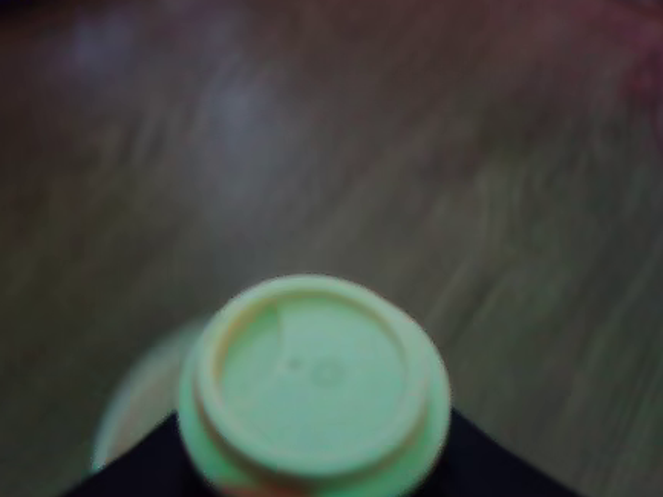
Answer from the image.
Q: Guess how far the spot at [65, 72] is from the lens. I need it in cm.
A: 36.5 cm
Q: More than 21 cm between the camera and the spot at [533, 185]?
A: yes
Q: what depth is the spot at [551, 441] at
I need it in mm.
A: 262 mm
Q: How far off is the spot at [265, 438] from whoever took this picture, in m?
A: 0.082 m
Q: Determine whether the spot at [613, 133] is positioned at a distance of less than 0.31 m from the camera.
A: no
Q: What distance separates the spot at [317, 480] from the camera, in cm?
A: 8.0 cm
